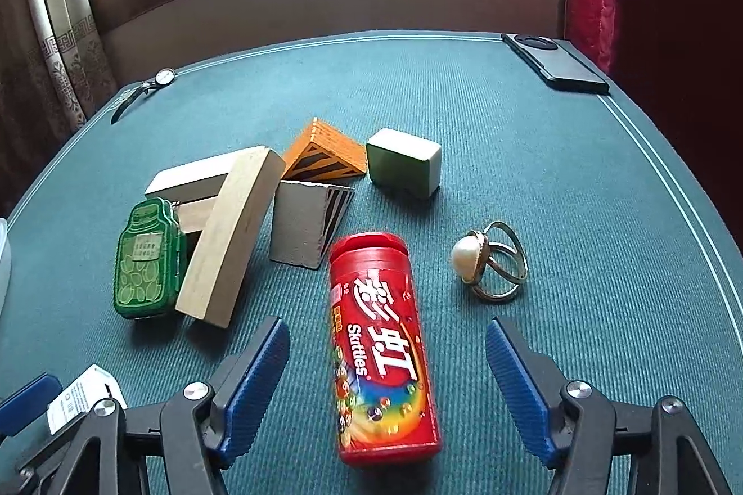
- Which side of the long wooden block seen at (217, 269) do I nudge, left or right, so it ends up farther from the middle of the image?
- right
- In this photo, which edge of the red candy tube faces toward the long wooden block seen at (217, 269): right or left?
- left
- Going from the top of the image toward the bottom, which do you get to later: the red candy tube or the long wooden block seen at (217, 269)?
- the red candy tube
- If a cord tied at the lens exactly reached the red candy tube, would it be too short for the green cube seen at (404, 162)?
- yes
